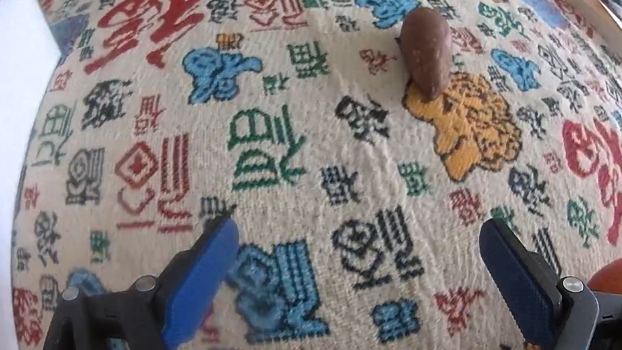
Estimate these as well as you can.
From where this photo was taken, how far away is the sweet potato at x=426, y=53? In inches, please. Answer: Looks like 7.7 inches.
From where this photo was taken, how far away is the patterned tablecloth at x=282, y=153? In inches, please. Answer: Looks like 6.6 inches.
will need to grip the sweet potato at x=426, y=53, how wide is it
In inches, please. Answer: 1.4 inches wide.
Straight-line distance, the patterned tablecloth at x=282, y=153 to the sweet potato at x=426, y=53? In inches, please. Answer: Around 4.5 inches.
